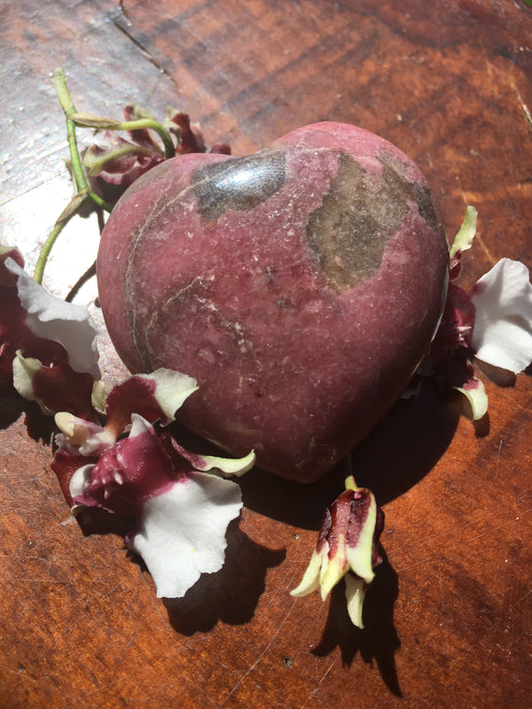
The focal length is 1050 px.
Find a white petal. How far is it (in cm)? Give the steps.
Position in the image: (186, 531)
Edges: (157, 594), (219, 478)
Size in pixels = √((219 − 157)² + (594 − 478)²) = 132 px
Physical size ≈ 2.7 cm
Distance from the camera = focal length × physical size ÷ size in pixels = 1050 × 2.7 ÷ 132 = 21.5 cm
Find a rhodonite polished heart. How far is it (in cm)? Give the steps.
Position in the image: (279, 288)
Edges: (105, 315), (447, 263)
Size in pixels = √((447 − 105)² + (315 − 263)²) = 346 px
Physical size ≈ 7.0 cm
Distance from the camera = focal length × physical size ÷ size in pixels = 1050 × 7.0 ÷ 346 = 21.2 cm
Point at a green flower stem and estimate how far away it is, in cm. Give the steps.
Position in the image: (77, 177)
Edges: (40, 282), (62, 71)
Size in pixels = √((62 − 40)² + (282 − 71)²) = 212 px
Physical size ≈ 4.9 cm
Distance from the camera = focal length × physical size ÷ size in pixels = 1050 × 4.9 ÷ 212 = 24.3 cm
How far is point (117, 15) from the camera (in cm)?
27.1
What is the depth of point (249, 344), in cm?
20.9
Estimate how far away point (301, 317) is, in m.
0.208
